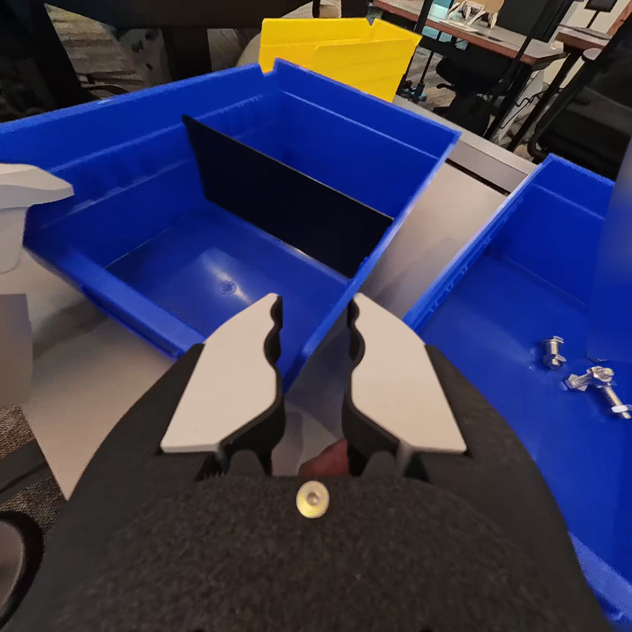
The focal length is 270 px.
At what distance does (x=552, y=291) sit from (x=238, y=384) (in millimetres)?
368

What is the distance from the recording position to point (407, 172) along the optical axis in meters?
0.276

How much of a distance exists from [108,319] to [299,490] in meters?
0.218

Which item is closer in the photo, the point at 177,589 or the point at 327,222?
the point at 177,589

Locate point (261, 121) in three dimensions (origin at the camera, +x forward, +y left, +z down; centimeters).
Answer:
(29.0, 5.9, -21.3)

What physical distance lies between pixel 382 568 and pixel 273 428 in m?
0.039

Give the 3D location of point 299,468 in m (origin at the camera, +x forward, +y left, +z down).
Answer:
(0.167, 0.011, 0.096)

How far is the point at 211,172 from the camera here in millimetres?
249

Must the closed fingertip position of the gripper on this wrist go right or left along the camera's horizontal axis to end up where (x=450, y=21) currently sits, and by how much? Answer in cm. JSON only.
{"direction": "right", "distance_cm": 88.1}

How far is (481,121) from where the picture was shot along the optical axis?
1.850 metres

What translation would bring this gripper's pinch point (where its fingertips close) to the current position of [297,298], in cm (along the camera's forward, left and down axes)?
(9.1, 1.6, -0.6)

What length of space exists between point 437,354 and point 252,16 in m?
0.653

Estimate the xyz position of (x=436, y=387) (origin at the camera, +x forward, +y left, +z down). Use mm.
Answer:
(77, -35, 21)

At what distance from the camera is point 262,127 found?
0.294 m

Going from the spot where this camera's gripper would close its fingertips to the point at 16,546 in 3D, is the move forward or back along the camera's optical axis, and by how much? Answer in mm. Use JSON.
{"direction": "forward", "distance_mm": 462}

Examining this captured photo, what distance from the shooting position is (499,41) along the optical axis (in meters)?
1.586

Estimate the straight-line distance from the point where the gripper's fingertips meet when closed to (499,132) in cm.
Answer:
287.4

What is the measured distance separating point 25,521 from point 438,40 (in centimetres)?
315.5

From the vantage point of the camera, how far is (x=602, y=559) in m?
0.164

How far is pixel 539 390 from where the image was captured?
224 mm

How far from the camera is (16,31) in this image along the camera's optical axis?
39.6 centimetres

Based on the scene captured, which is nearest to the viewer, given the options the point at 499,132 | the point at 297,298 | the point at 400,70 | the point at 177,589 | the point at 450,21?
the point at 177,589

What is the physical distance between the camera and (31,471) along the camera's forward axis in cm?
69.9

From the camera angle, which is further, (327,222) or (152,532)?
(327,222)

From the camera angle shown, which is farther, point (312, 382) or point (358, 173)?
point (358, 173)

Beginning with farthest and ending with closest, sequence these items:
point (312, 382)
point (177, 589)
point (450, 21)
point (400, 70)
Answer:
point (450, 21)
point (400, 70)
point (312, 382)
point (177, 589)

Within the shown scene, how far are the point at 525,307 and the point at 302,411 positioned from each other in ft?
0.849
